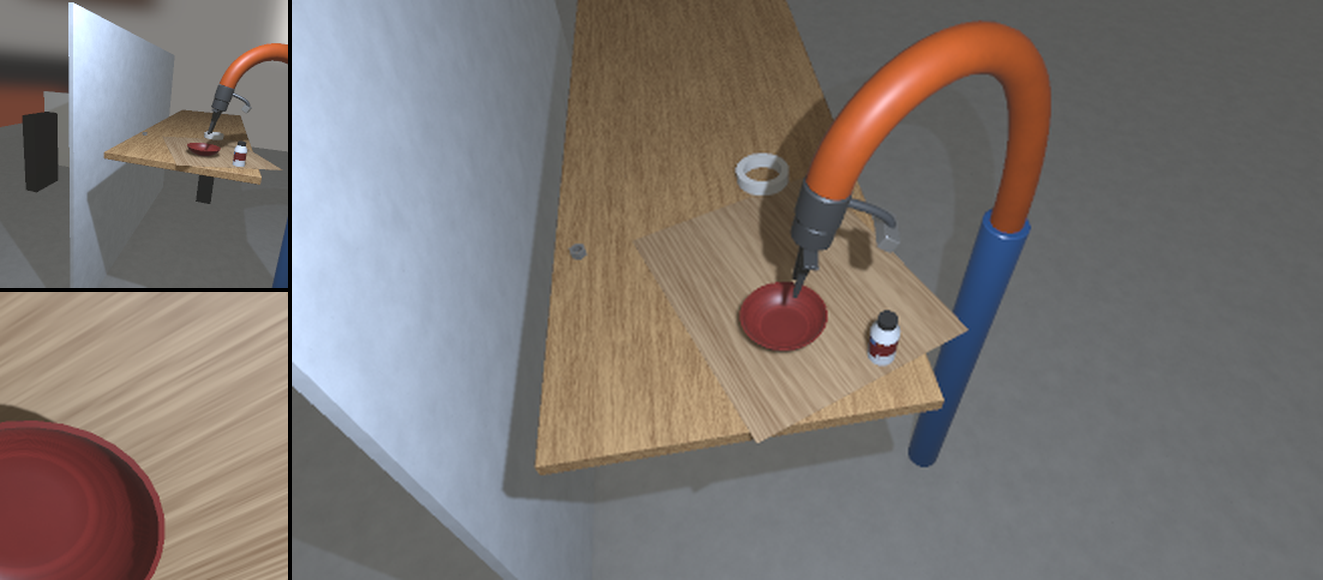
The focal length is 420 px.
1. dist the spot at column 153, row 493 to the bowl at column 22, row 531, in millimeters?
79 millimetres
2. dist the spot at column 232, row 498 to the spot at column 149, row 404, in millimeters?
80 millimetres
3. dist the spot at column 107, row 480 to the spot at column 98, row 373, in millimeters?
54 millimetres
4. dist the spot at column 106, row 405 to the spot at column 55, row 390, in millimeters?
27 millimetres
